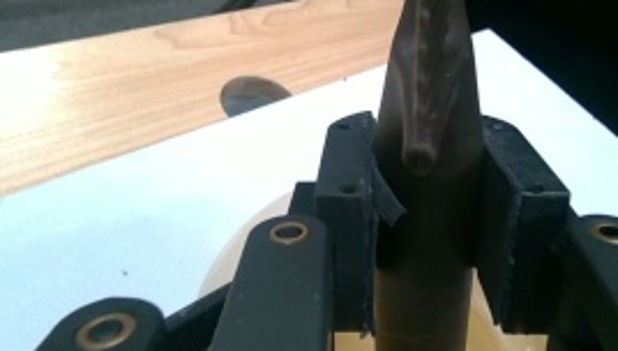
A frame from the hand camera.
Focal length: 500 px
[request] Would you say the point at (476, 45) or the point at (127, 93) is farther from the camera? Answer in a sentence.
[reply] The point at (476, 45) sits farther back.
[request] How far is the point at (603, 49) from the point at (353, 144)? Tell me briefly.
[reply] About 107.4 cm apart.
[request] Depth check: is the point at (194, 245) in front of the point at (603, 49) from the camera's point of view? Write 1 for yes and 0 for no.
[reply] 1
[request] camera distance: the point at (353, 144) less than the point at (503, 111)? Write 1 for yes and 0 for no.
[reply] 1
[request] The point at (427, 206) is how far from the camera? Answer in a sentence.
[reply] The point at (427, 206) sits about 8.6 cm away.
